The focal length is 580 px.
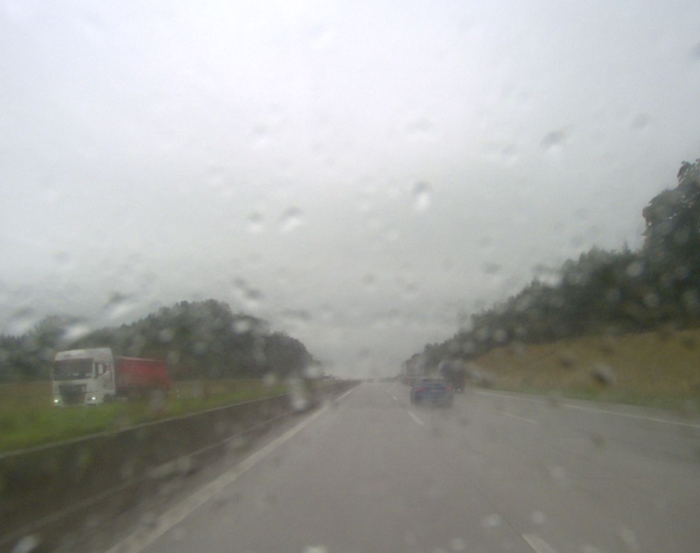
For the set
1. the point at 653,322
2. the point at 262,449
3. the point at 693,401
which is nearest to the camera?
the point at 262,449

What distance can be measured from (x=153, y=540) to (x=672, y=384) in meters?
30.8

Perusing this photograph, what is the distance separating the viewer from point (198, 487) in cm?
770

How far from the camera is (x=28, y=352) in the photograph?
74.6 meters

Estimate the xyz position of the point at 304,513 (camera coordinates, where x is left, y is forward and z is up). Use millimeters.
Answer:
(519, 6209, -2661)

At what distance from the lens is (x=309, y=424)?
1762cm

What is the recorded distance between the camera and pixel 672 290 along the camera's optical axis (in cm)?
6730

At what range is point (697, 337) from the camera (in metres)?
38.2

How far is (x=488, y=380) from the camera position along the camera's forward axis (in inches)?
2446

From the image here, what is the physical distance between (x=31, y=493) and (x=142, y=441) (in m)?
2.50

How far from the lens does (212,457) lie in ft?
32.1

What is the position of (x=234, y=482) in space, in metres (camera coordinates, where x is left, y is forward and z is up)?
(1.69, 8.11, -2.99)

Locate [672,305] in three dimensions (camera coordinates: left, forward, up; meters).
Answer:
(-38.75, 68.53, -3.67)

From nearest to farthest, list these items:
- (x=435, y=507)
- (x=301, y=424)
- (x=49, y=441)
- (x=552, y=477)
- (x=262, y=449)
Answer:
(x=49, y=441) < (x=435, y=507) < (x=552, y=477) < (x=262, y=449) < (x=301, y=424)

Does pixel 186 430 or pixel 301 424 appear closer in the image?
pixel 186 430

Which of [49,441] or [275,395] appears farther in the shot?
[275,395]

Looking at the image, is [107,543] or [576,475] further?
[576,475]

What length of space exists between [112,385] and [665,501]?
107 ft

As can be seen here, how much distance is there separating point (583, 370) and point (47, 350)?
6523 centimetres

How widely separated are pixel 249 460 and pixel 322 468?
6.69ft

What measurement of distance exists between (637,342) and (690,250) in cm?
2516

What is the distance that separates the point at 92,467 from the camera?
19.6 ft

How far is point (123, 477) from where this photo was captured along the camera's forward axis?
22.2 feet
